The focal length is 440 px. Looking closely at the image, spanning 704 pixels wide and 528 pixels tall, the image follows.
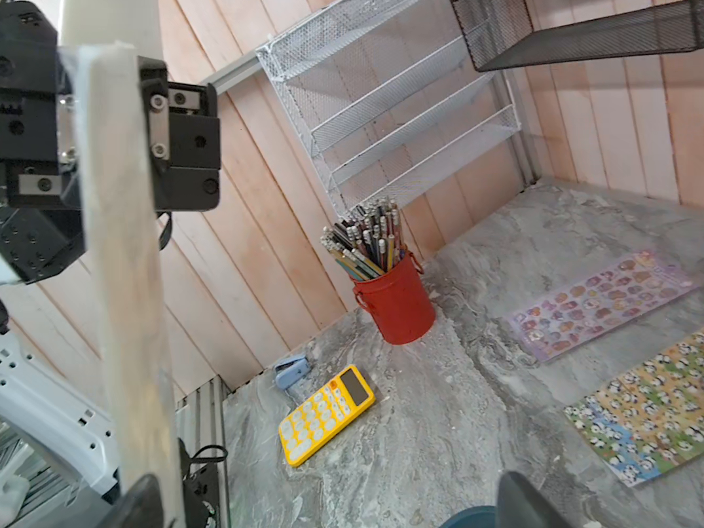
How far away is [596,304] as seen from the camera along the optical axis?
1.821 ft

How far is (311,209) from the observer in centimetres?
81.7

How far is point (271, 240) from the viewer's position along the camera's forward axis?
81.6 cm

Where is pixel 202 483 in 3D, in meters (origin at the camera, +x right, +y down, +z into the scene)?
(-0.219, 0.296, 0.639)

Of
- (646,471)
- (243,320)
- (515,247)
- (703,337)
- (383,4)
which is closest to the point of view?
(646,471)

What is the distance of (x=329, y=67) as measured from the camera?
27.85 inches

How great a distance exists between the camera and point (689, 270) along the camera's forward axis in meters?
0.528

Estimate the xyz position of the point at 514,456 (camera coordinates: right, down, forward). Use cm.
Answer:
(16.2, 18.0, 45.6)

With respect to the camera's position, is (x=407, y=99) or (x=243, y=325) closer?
(x=407, y=99)

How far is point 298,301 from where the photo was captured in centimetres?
86.6

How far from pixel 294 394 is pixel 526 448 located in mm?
370

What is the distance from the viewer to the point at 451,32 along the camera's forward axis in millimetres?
730

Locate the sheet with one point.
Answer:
[124, 269]

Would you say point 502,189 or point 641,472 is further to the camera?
point 502,189

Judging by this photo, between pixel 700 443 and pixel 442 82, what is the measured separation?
59.4 cm

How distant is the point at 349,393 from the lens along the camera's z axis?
627 mm

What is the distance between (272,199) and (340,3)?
0.325 m

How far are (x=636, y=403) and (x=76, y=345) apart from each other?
0.839 meters
